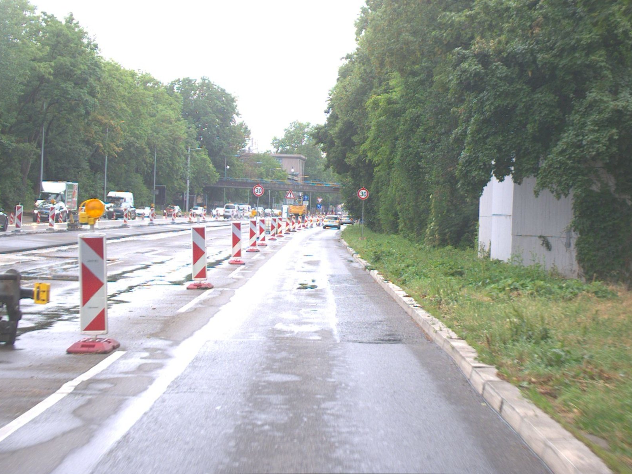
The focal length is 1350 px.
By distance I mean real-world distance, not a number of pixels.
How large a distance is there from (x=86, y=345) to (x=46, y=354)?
421 mm

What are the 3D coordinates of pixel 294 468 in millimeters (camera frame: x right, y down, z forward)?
(-132, 1391, 8198)

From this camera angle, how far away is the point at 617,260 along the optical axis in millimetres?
27800

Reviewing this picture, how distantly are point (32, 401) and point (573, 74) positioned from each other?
19.3 meters

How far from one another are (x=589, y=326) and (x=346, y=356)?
13.5 ft

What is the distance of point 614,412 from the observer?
933cm

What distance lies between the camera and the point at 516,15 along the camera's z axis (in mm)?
31424

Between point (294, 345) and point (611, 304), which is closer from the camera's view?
point (294, 345)

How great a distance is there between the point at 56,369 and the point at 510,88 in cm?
1720

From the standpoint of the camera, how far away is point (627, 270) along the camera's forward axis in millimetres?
27734

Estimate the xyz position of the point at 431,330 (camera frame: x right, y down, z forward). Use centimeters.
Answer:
(154, 124, 1813)

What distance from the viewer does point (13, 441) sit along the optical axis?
29.6ft

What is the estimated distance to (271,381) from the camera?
40.6 feet

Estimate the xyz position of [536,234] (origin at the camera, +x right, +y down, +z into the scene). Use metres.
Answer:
(5.34, -0.05, 32.69)

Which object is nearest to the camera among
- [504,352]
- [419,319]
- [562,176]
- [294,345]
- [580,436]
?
[580,436]

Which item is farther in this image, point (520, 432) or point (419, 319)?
point (419, 319)

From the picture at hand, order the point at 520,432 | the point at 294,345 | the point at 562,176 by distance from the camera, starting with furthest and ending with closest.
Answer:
the point at 562,176 > the point at 294,345 > the point at 520,432

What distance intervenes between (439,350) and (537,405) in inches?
205

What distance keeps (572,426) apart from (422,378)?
3.76m

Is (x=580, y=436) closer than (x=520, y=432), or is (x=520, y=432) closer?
(x=580, y=436)

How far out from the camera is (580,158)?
26684 millimetres

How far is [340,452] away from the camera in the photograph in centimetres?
877

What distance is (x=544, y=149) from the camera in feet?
92.5
